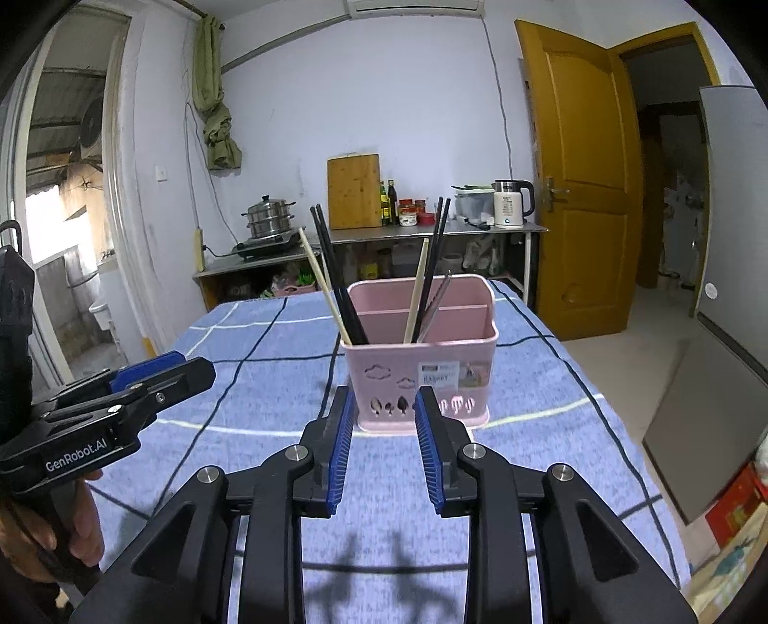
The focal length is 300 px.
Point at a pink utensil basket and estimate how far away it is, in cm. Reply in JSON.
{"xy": [454, 356], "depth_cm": 25.7}
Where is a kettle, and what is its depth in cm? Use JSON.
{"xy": [510, 215], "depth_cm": 121.8}
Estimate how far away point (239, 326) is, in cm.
60.1
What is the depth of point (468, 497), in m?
0.064
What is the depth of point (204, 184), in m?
1.383
